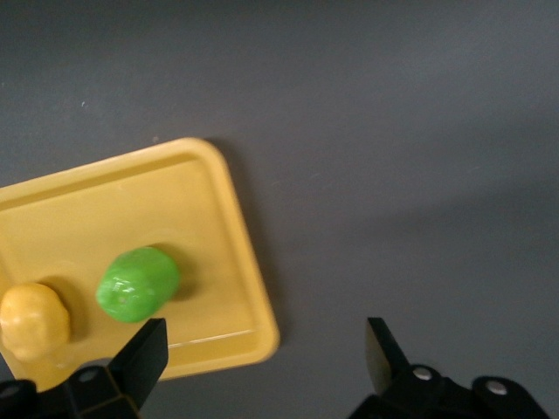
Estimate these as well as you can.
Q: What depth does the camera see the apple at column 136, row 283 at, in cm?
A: Its depth is about 31.8 cm.
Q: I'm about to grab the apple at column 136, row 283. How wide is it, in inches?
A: I'd estimate 3.1 in.
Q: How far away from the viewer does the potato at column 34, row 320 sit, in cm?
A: It's 35.9 cm away.
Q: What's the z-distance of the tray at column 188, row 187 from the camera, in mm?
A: Around 358 mm.
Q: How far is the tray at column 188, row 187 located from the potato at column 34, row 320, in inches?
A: 8.6 in or so.
